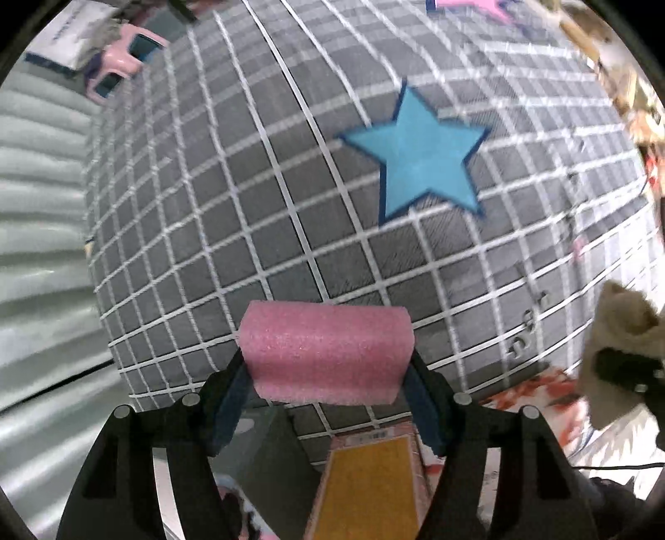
Q1. The pink foam roll seen at (326, 358) from the grey grid-patterned sheet seen at (233, 199), distance?
A: 80 mm
B: 229 mm
C: 114 mm
D: 162 mm
A1. D: 162 mm

Q2. The spot at pixel (158, 218) from the blue star seen at (420, 160), distance?
A: 245 mm
B: 511 mm
A2. A: 245 mm

Q3. The spot at pixel (343, 69) from the spot at pixel (412, 111), distance?
A: 74 mm
B: 47 mm
A3. A: 74 mm

Q4. The spot at pixel (483, 391) from the spot at pixel (462, 283), distance?
A: 98 mm
B: 142 mm
A4. A: 98 mm

Q5. The spot at pixel (332, 281) from the spot at pixel (211, 307), distance?
A: 58 mm
B: 31 mm
C: 109 mm
D: 16 mm
A5. C: 109 mm

Q6. In this picture, how far from the camera is the spot at pixel (483, 391)?
A: 325 mm
B: 93 mm
C: 606 mm
D: 174 mm
A6. D: 174 mm

